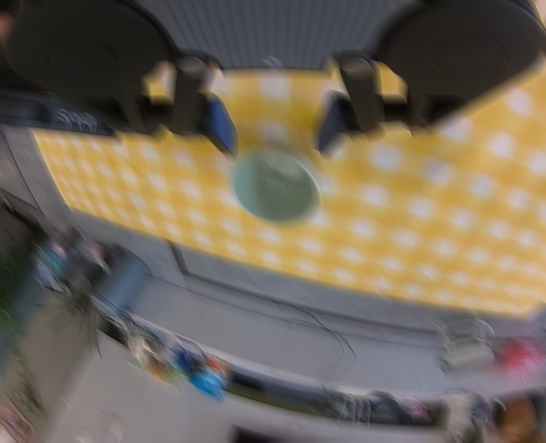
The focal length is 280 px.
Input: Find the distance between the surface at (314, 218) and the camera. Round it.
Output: 37 centimetres
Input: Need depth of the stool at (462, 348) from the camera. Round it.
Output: 98 centimetres
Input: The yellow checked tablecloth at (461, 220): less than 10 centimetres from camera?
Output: Nope
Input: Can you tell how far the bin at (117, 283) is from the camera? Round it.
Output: 143 centimetres
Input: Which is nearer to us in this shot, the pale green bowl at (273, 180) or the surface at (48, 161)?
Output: The pale green bowl at (273, 180)
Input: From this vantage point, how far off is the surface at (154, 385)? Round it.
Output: 143 centimetres
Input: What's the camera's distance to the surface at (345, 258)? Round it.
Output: 41 centimetres
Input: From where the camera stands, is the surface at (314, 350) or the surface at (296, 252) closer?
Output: The surface at (296, 252)
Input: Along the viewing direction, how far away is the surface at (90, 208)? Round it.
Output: 55 centimetres
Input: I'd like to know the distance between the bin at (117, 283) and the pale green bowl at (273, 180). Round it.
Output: 150 centimetres
